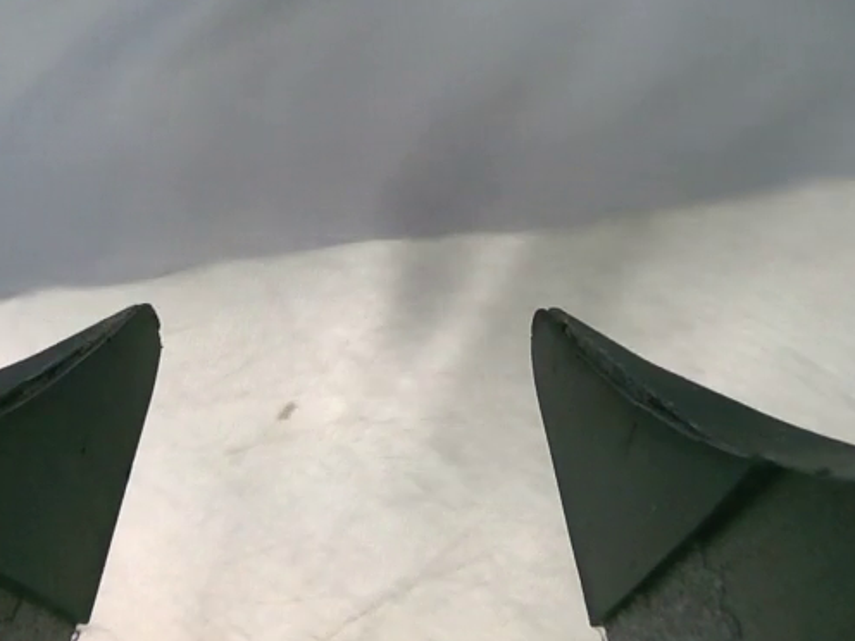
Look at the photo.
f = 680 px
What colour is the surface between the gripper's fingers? It is off-white.
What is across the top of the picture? It looks like a piece of smooth fabric.
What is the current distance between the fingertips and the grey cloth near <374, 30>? 21.1 centimeters, roughly.
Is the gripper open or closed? The gripper is open.
